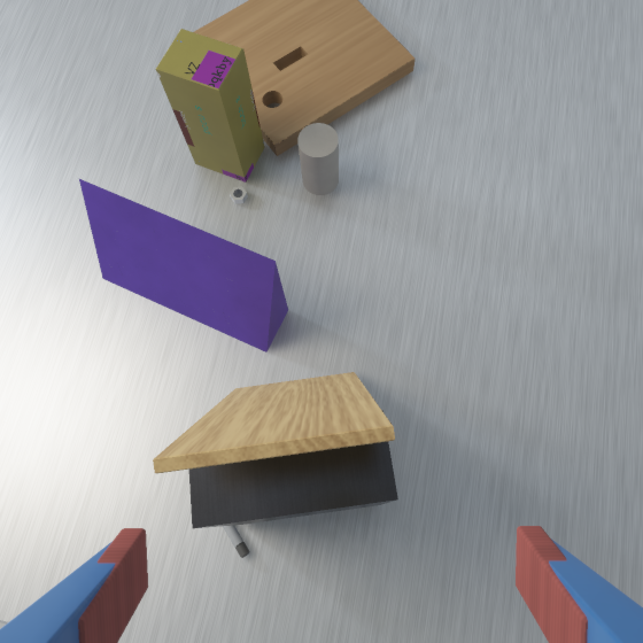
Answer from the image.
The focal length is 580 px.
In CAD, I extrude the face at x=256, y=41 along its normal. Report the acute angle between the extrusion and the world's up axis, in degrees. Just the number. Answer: 0
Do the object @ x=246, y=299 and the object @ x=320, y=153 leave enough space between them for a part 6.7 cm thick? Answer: Yes.
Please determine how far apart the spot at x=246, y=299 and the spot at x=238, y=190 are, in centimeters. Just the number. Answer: 12.8
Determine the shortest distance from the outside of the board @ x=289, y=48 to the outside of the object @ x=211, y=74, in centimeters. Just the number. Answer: 0.4
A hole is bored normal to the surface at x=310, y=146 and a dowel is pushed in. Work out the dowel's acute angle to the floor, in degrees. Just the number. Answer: 90
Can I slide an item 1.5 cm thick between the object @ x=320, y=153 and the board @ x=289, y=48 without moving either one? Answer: Yes.
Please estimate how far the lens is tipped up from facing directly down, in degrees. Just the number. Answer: 19
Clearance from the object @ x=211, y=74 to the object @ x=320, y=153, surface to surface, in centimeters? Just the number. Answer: 4.4
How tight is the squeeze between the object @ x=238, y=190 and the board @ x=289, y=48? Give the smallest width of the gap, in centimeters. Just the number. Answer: 4.5
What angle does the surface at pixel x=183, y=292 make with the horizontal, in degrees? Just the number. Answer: 68
